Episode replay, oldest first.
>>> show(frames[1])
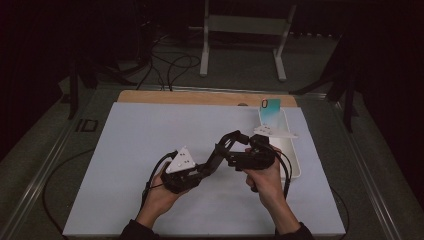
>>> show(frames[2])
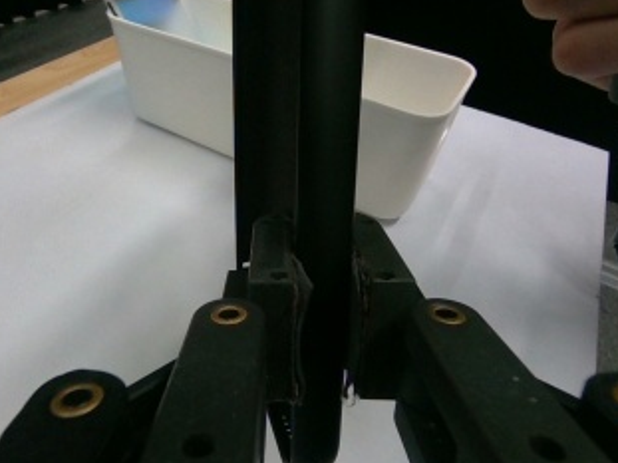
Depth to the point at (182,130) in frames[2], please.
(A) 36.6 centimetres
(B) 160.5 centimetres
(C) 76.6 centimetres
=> A
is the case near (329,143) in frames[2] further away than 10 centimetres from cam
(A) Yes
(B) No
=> B
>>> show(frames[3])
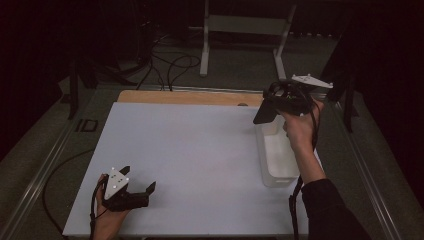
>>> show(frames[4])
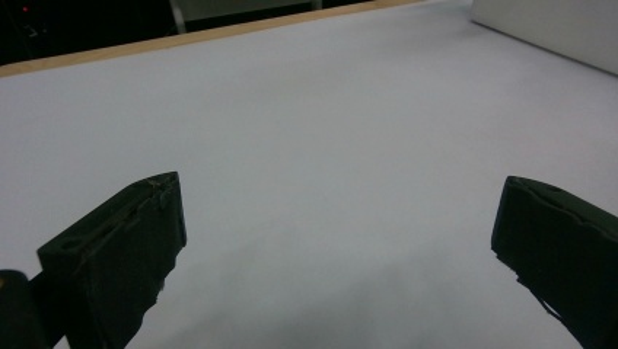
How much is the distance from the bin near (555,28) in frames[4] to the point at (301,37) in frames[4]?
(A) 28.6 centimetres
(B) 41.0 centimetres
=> A
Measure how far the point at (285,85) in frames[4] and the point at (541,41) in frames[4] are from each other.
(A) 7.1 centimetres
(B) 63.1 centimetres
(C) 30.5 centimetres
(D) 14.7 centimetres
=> C
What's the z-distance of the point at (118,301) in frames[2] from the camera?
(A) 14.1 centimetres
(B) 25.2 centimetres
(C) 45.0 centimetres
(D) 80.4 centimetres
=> B
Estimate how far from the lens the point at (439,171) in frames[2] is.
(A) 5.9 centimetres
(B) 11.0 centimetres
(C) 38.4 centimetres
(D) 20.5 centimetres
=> C
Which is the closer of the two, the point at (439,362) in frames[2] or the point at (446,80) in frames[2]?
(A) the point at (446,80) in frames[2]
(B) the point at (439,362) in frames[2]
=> B
